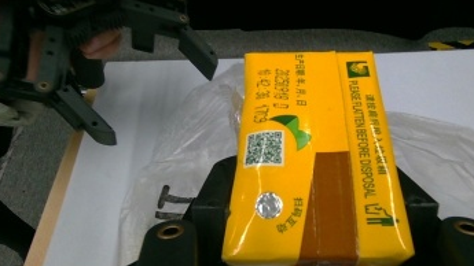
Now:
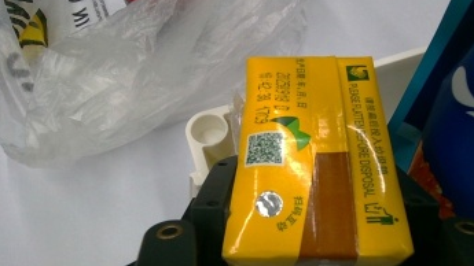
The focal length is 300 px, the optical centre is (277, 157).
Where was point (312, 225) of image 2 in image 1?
moved
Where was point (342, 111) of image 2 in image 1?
moved
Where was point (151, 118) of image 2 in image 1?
out of view
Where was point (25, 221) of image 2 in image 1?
out of view
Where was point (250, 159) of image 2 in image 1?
moved
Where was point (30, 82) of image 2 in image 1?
out of view
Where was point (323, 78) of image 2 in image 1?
moved
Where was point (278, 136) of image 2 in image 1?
moved
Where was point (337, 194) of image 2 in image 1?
moved
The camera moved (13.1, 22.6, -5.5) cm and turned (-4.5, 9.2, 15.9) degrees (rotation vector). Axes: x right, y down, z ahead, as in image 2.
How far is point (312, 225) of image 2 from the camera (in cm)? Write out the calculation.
Match in image 1: it moved, so can't triangulate
Depth ≈ 6.5 cm
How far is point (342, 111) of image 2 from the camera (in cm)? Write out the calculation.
Match in image 1: it moved, so can't triangulate
Depth ≈ 7.8 cm
